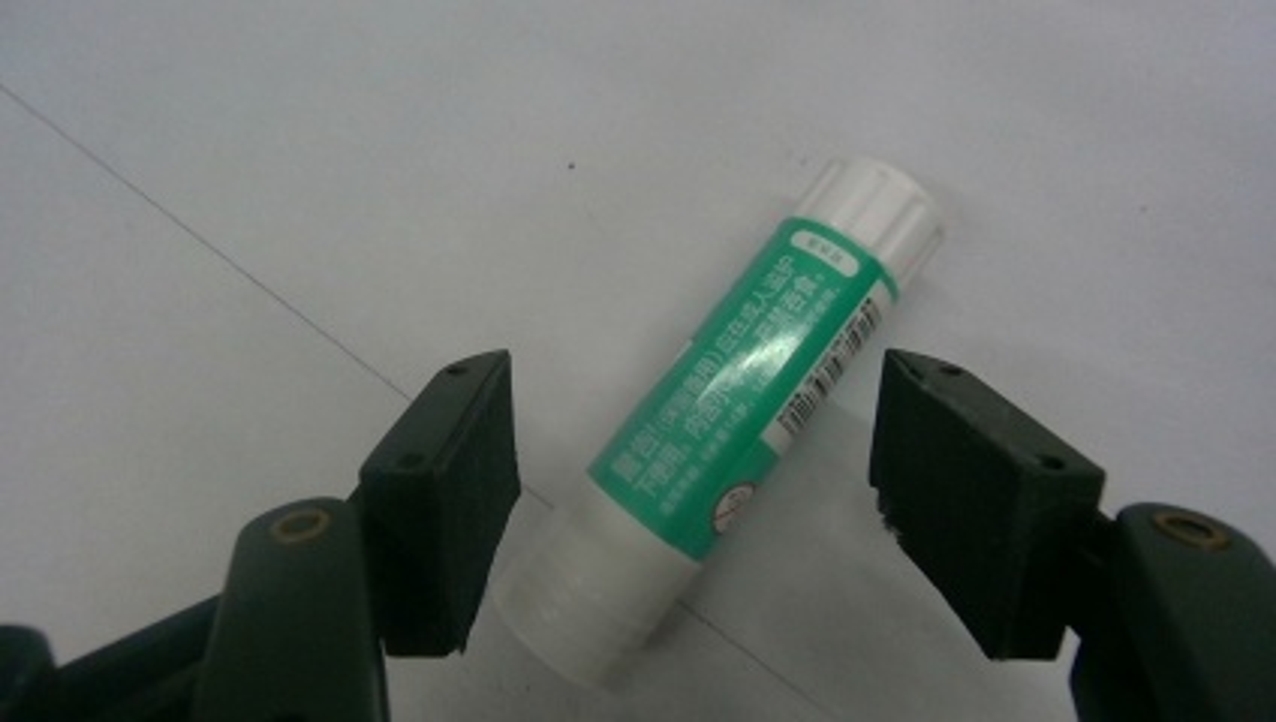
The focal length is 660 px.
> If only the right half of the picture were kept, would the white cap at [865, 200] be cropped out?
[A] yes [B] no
[B] no
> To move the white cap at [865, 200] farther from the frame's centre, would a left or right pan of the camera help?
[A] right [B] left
[B] left
